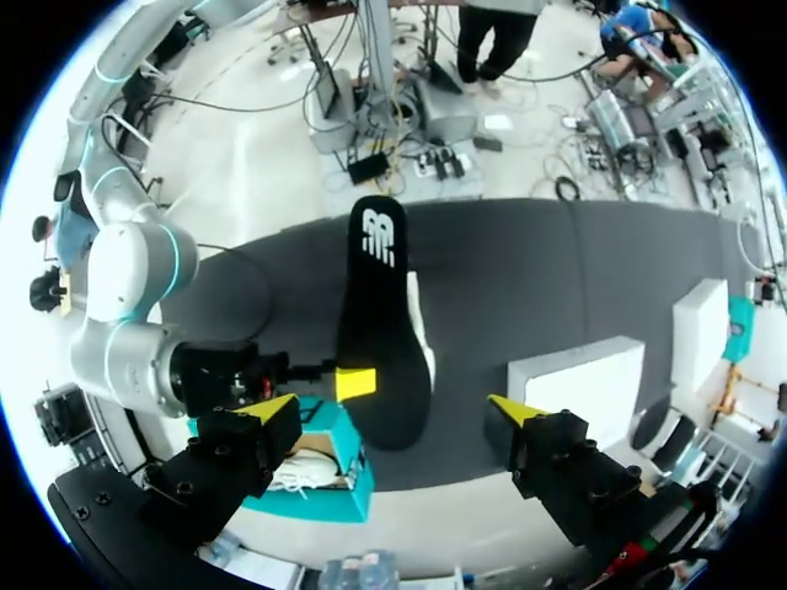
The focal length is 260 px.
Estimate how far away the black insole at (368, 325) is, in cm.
23.2
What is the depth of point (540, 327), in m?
0.53
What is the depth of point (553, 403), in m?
0.44
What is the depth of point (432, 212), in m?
0.52
